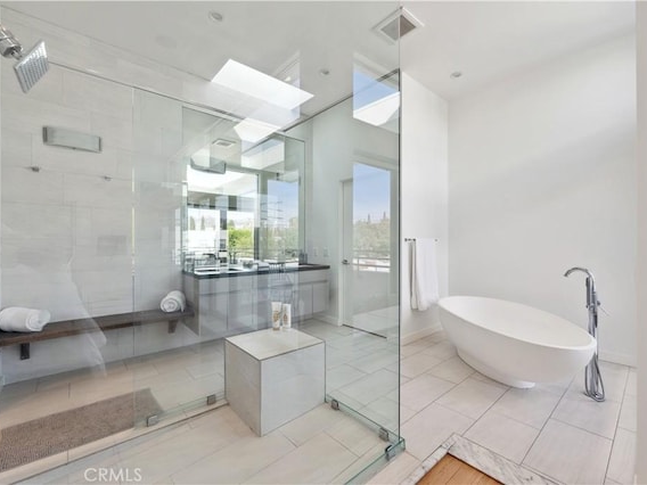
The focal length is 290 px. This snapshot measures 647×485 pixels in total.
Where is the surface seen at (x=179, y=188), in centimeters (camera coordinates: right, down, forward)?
(-135, -50, 273)

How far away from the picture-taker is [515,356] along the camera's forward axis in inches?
86.4

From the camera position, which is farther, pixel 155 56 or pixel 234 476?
pixel 155 56

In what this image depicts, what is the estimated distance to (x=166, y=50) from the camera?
259cm

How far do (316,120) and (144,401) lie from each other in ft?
9.21

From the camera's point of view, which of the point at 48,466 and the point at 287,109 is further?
the point at 287,109

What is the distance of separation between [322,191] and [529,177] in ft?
7.63

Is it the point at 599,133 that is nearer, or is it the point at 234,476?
the point at 234,476

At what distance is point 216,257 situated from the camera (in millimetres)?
2893

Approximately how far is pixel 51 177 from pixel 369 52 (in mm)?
2830

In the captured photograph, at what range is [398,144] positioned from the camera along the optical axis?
2.20m

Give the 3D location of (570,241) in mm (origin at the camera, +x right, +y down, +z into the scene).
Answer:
(2522, -5, 3009)

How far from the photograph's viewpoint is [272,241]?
115 inches

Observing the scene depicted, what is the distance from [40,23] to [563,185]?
4933 millimetres

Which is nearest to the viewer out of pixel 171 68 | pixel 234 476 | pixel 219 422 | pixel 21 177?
pixel 234 476

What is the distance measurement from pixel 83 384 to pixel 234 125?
2597mm

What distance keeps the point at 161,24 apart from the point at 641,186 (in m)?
3.12

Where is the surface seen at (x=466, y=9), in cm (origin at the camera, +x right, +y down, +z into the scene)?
(118, -193, 243)

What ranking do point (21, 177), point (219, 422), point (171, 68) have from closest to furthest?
point (219, 422), point (21, 177), point (171, 68)

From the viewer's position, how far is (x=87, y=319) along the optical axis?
2.57 m

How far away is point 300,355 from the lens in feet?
6.78

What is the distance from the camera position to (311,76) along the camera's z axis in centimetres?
272

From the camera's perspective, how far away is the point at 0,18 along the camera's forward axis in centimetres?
211
